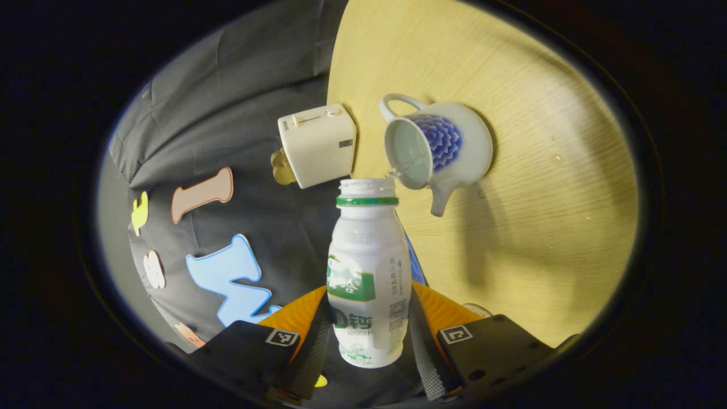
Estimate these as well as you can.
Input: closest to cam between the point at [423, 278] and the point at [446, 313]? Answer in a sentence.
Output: The point at [446, 313] is nearer the lens.
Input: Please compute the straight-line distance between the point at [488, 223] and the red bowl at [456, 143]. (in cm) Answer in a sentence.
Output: I don't see any red bowl in this image.
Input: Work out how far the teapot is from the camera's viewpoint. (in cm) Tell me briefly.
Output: About 10.2 centimetres.
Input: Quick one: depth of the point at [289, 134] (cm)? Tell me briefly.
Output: Depth: 31.7 centimetres.
